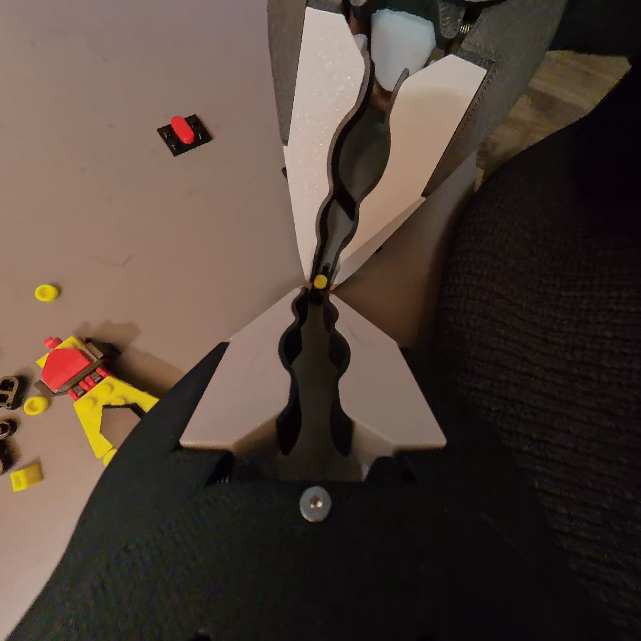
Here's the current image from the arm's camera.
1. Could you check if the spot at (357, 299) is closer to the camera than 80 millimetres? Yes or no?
No.
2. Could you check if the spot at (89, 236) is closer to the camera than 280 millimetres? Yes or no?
Yes.
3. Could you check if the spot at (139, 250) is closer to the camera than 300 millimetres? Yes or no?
Yes.
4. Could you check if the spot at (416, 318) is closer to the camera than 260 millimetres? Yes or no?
Yes.
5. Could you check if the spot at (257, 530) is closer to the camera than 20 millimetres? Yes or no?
No.
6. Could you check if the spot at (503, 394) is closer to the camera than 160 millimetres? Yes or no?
Yes.
